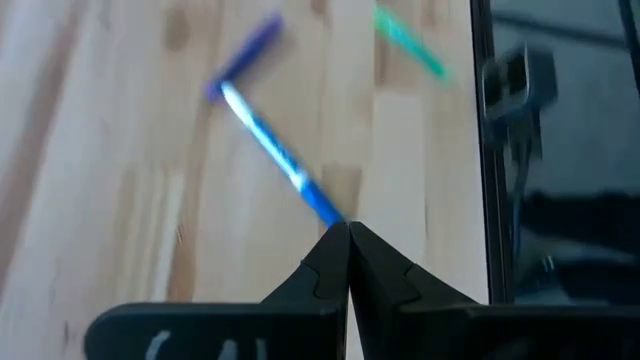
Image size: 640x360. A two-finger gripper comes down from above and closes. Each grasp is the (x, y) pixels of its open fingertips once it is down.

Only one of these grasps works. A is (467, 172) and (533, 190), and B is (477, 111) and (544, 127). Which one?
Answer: B

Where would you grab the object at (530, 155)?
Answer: [[468, 95], [547, 133]]

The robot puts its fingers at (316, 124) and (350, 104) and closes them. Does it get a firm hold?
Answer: No

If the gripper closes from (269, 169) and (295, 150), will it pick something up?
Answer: Yes

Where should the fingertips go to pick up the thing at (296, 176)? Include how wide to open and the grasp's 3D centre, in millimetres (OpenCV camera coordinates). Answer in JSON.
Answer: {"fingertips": [[261, 168], [297, 142]], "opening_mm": 33, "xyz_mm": [-31, -20, 236]}

